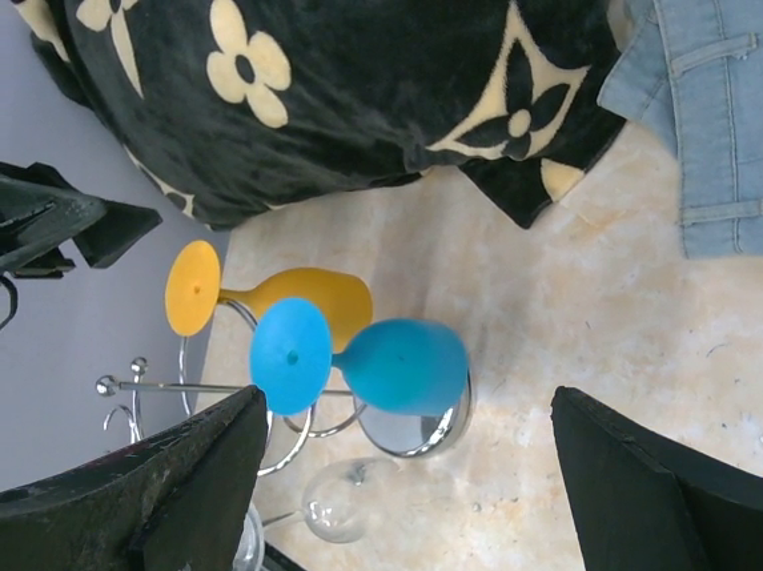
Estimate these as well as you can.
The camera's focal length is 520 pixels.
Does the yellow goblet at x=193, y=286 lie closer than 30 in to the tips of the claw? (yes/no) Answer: yes
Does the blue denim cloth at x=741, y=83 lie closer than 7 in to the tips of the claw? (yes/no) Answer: no
